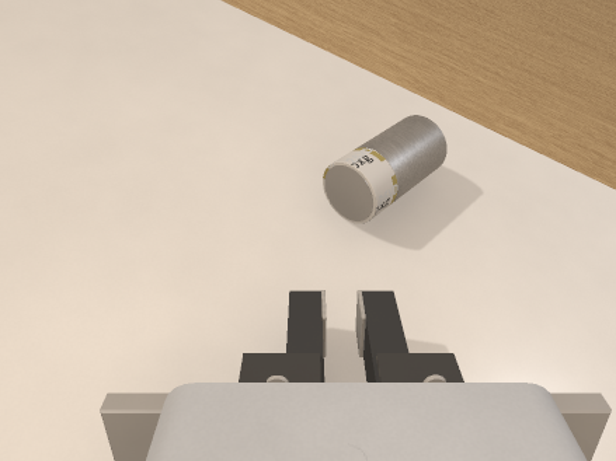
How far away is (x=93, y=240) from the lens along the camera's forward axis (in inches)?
6.77

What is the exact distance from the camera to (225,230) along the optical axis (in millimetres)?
187

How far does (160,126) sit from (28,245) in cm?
7.3

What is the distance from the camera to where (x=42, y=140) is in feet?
0.63

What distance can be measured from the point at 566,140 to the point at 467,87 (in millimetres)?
355

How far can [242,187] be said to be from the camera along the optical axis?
202 mm

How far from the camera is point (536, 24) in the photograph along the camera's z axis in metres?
2.12

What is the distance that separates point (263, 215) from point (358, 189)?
37 mm

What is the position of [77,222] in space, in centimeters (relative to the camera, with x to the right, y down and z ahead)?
(-7.9, -0.3, 17.5)

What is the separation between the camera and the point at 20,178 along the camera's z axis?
180 mm

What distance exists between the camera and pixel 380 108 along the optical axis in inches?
9.99

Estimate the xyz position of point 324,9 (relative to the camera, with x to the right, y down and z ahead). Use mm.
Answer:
(58, -777, 1810)

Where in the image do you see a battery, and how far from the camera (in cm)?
[383, 168], 18.9 cm

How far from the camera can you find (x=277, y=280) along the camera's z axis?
17.9 centimetres
